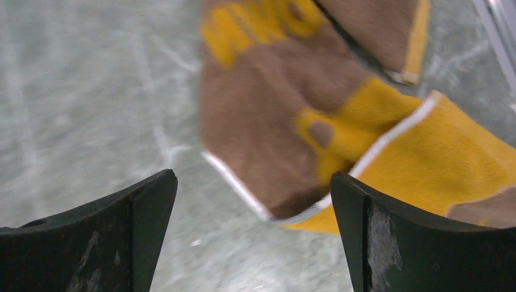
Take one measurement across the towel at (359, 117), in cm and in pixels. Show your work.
Actual size ~ 17.2 cm
Edge pixels: (199, 117), (466, 117)
Size in the image = 466 - 199 = 267 px
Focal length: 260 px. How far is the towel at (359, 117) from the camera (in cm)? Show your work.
Distance from the camera = focal length * actual size / size in the image = 260 * 17.2 / 267 = 16.7 cm
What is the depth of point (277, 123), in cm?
17.5
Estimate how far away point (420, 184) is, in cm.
15.9
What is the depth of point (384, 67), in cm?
18.7
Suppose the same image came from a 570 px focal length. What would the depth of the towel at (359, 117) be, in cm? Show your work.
Distance from the camera = focal length * actual size / size in the image = 570 * 17.2 / 267 = 36.7 cm
